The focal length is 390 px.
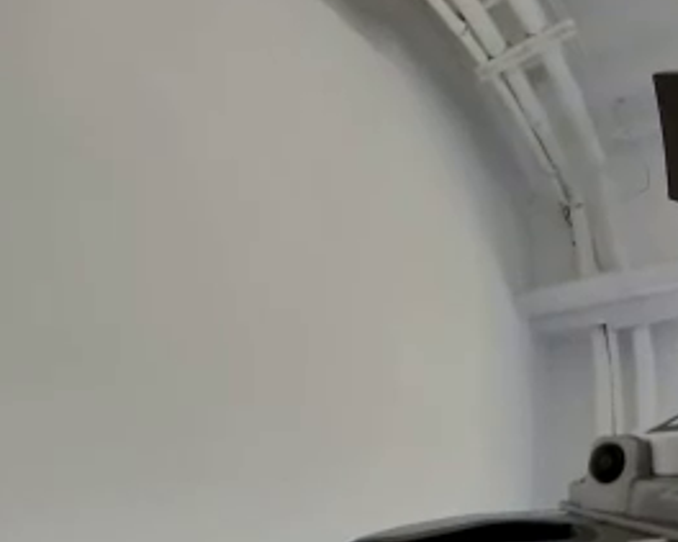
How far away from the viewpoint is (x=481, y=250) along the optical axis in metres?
1.649

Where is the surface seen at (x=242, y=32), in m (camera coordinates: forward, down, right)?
(0.996, -0.654, -0.243)

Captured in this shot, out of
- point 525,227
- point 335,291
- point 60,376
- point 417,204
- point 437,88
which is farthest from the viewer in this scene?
point 525,227

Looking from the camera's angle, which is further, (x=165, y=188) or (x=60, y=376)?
(x=165, y=188)

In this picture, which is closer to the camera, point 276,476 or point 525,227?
point 276,476

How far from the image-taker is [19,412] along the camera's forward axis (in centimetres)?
41.9

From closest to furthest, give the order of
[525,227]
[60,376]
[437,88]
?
1. [60,376]
2. [437,88]
3. [525,227]

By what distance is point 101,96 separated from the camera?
66.5 cm

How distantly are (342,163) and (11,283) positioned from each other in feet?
2.860

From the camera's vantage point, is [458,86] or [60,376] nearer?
[60,376]

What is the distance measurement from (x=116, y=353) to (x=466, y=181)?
5.189ft

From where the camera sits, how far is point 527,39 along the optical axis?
147.2 centimetres

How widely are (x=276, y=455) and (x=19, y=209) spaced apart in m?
0.636

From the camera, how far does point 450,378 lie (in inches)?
48.32

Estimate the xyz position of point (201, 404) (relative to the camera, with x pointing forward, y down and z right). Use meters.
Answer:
(0.623, 0.229, -0.242)

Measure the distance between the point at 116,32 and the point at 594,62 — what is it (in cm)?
240.2

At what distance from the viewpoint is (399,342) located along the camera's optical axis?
107.4cm

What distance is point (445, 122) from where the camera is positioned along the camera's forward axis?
177.0 centimetres

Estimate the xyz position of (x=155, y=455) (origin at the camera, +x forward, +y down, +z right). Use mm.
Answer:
(535, 291, -299)

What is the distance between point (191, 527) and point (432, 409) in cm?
79.6

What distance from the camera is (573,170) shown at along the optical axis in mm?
2006

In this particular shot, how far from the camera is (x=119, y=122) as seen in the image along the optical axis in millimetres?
678

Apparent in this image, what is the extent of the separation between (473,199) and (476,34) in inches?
26.87
